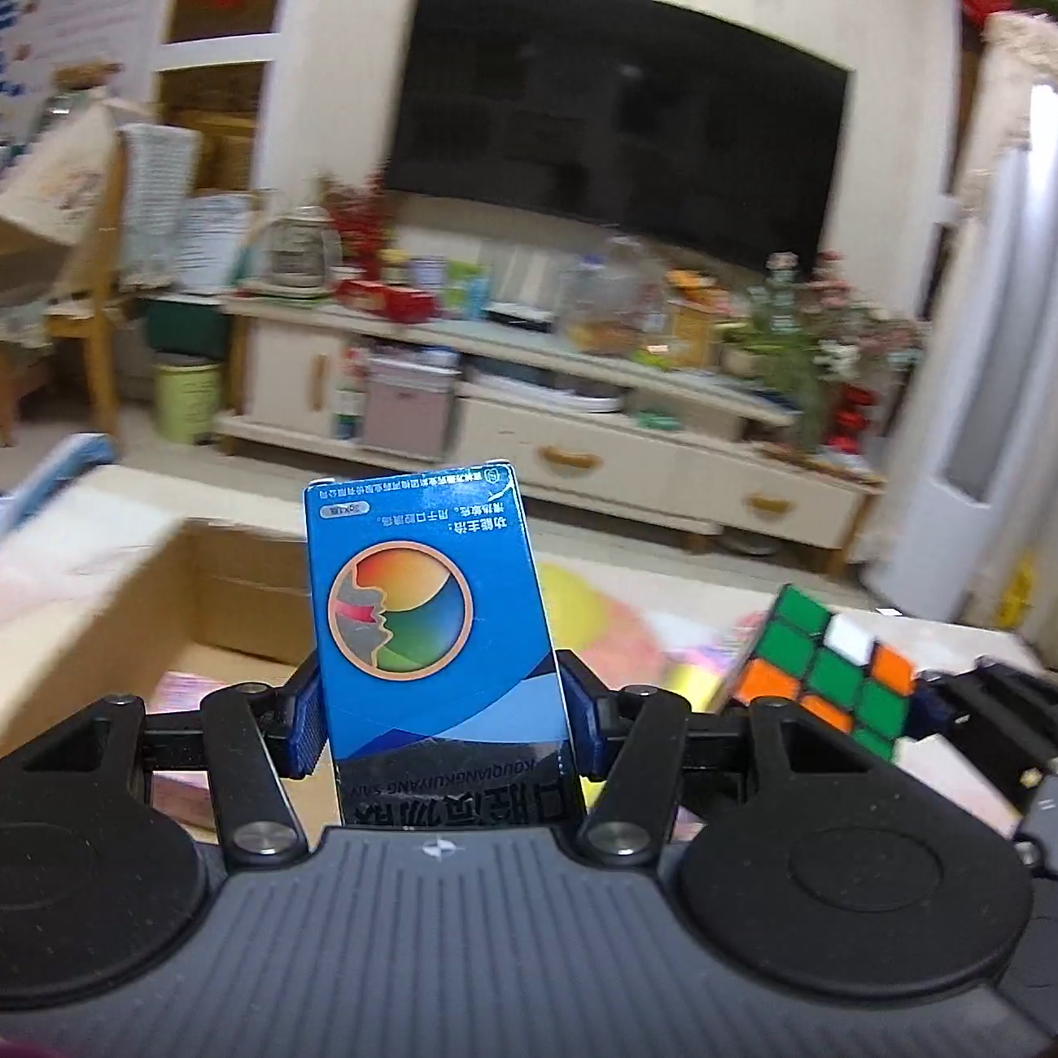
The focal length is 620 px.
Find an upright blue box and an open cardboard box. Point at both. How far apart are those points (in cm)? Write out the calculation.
Upright blue box: at (432, 618), depth ≈ 12.3 cm
Open cardboard box: at (232, 587), depth ≈ 33.4 cm
Gap across the image ≈ 12.2 cm
Depth gap = 33.4 - 12.3 = 21.1 cm
Distance = √(gap across the image² + depth gap²) = √(12.2² + 21.1²) = 24.4 cm
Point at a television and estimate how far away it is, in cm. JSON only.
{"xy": [615, 137], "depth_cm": 122.4}
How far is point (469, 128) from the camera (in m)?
1.271
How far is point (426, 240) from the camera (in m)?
1.461
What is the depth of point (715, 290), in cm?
136.1
